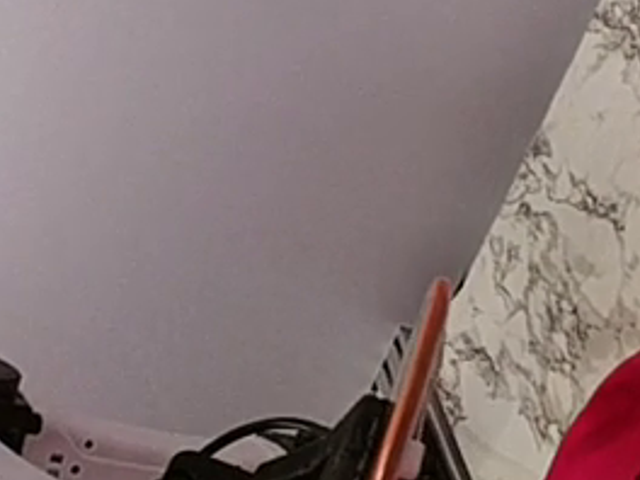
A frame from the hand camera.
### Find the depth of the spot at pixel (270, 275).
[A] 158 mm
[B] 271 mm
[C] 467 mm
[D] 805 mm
[D]

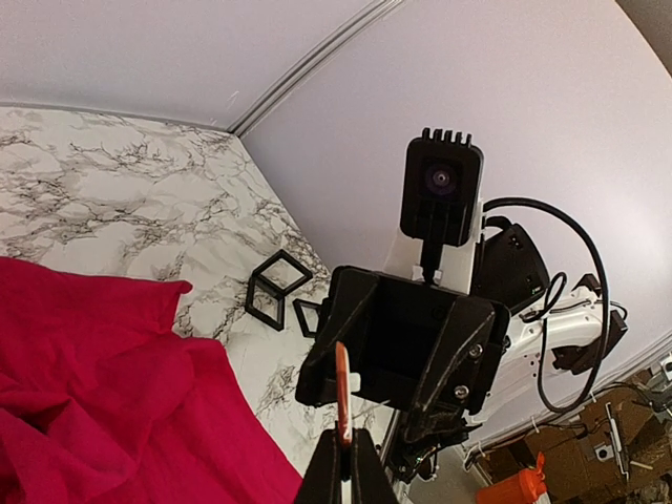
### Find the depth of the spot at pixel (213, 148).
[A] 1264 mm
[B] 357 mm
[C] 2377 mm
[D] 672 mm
[D]

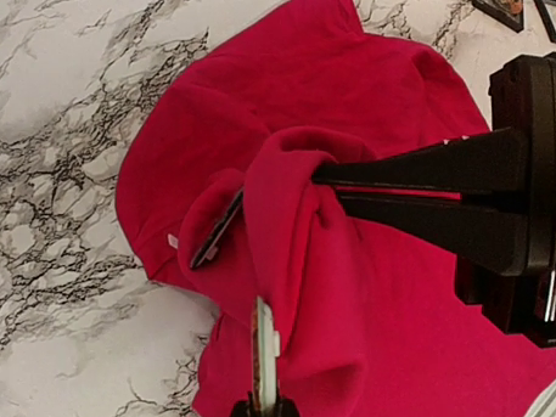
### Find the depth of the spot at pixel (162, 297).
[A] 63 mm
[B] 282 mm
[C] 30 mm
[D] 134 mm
[B]

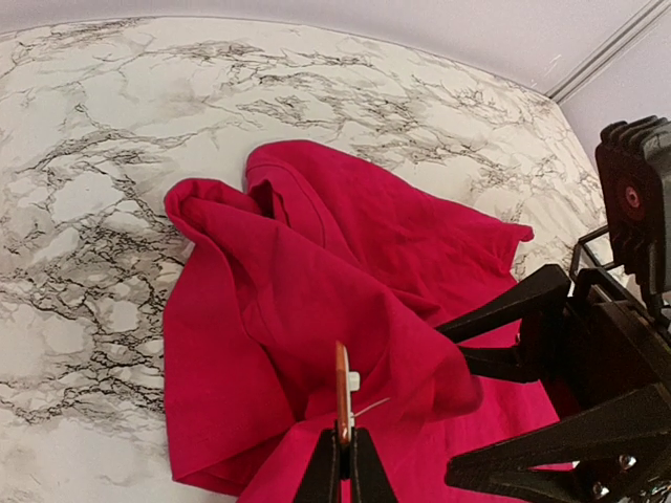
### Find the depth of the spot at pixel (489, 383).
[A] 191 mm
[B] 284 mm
[B]

